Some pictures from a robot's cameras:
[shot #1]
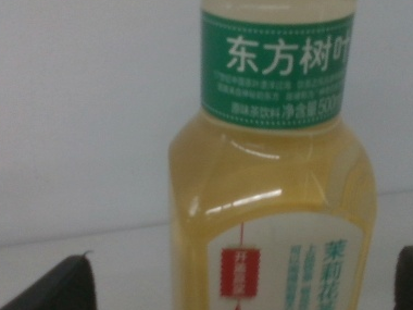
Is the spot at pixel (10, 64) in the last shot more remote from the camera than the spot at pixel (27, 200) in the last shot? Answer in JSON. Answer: {"result": false}
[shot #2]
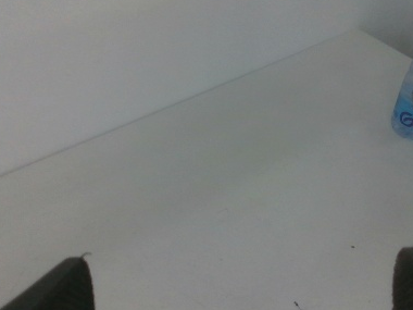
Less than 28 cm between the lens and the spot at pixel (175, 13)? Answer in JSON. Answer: {"result": false}
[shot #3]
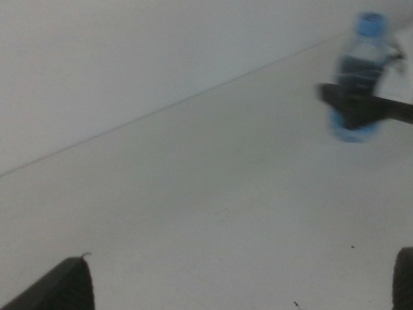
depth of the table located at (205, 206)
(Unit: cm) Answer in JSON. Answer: {"result_cm": 61.5}
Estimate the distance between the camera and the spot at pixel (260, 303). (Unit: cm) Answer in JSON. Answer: {"result_cm": 50.8}
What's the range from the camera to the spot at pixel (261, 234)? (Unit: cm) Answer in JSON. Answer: {"result_cm": 57.5}
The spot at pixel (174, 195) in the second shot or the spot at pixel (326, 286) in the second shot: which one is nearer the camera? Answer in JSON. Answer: {"result": "spot at pixel (326, 286) in the second shot"}
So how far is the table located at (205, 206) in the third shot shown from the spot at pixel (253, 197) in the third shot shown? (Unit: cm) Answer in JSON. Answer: {"result_cm": 6.3}
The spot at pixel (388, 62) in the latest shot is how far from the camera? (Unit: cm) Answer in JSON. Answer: {"result_cm": 50.8}
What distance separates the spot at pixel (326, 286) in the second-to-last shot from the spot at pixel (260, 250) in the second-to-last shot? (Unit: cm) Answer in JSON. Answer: {"result_cm": 8.4}
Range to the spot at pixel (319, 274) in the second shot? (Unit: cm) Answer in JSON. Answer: {"result_cm": 53.0}
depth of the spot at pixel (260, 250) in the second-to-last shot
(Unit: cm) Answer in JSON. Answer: {"result_cm": 56.0}
